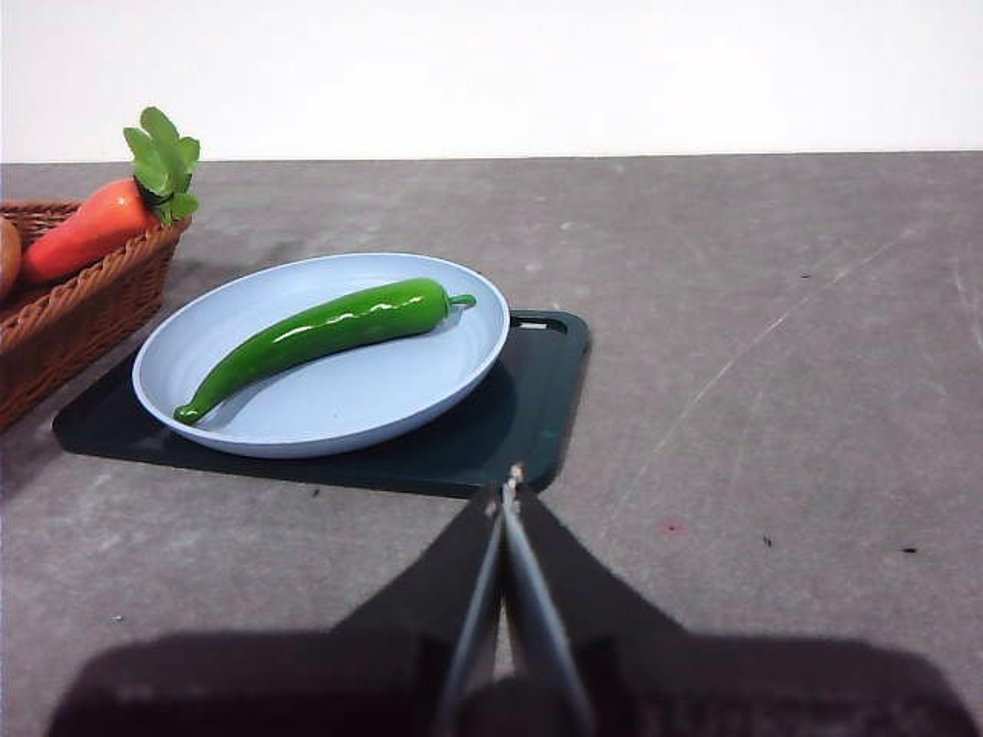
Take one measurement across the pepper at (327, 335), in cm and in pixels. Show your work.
Real span ≈ 14.1 cm
Opposite edges: (198, 387), (442, 290)
Span in the image = sqrt((442 - 198)^2 + (387 - 290)^2) = 263 px
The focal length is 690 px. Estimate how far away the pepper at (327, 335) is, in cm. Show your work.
Distance from the camera = focal length * real span / span in the image = 690 * 14.1 / 263 = 37.0 cm
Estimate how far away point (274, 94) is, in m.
0.732
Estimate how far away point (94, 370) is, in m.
0.419
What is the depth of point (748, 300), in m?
0.440
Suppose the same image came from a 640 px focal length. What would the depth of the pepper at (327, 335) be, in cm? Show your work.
Distance from the camera = focal length * real span / span in the image = 640 * 14.1 / 263 = 34.3 cm
